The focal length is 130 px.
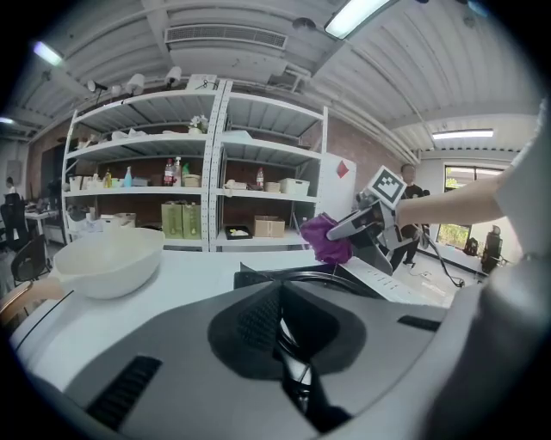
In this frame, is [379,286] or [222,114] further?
[222,114]

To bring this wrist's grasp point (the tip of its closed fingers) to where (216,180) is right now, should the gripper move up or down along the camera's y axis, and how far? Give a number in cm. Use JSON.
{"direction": "up", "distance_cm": 35.6}

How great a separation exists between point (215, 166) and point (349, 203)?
146.7 cm

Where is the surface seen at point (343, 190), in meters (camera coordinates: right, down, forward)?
(0.752, -0.338, 1.388)

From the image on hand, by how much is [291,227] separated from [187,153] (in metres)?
1.589

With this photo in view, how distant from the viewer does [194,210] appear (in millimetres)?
938

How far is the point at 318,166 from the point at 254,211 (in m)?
0.977

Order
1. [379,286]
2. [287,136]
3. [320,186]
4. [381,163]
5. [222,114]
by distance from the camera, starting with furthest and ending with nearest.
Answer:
[381,163] > [287,136] > [320,186] > [222,114] > [379,286]

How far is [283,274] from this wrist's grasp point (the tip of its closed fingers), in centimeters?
10.9

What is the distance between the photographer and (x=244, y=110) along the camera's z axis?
1059 mm

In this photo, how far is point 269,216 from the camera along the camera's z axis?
1483 millimetres

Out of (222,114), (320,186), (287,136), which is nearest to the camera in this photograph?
(222,114)

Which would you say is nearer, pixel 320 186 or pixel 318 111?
pixel 320 186

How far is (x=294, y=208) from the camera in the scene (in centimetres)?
179.7

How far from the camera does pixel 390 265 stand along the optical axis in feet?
2.056

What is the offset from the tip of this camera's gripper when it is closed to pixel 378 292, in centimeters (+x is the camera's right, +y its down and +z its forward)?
(15.7, 6.8, 5.7)

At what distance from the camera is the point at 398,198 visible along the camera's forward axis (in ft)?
0.634

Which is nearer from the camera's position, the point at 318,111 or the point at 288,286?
the point at 288,286

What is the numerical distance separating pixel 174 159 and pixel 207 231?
1116 mm

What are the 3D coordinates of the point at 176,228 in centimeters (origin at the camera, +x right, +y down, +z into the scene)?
(-83.9, 7.0, 90.8)

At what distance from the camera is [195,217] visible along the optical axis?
957 millimetres

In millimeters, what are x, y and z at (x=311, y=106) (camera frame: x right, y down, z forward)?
(529, -1826, 1682)

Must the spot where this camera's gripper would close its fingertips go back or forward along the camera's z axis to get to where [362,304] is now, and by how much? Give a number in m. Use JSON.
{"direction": "back", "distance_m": 0.054}

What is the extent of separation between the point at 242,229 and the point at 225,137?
0.854m

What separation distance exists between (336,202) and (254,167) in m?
1.097

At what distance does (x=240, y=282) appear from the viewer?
0.607ft

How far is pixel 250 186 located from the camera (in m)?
1.132
